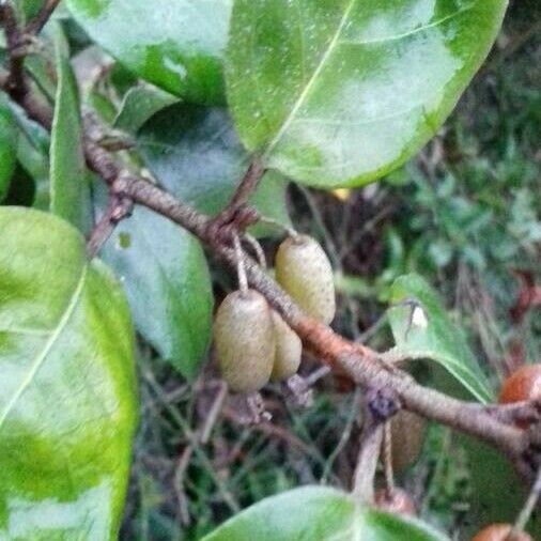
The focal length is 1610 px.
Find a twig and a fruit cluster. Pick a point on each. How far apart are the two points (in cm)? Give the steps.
Twig: at (368, 459), depth ≈ 24.8 cm
Fruit cluster: at (264, 326), depth ≈ 25.3 cm
Gap across the image ≈ 2.6 cm
Depth gap = 25.3 - 24.8 = 0.5 cm
Total distance = √(gap across the image² + depth gap²) = √(2.6² + 0.5²) = 2.6 cm
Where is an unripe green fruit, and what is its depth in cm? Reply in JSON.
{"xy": [245, 341], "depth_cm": 25.3}
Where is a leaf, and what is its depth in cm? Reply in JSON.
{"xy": [67, 149], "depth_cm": 26.3}
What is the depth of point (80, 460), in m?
0.236
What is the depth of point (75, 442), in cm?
23.6
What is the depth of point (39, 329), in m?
0.242
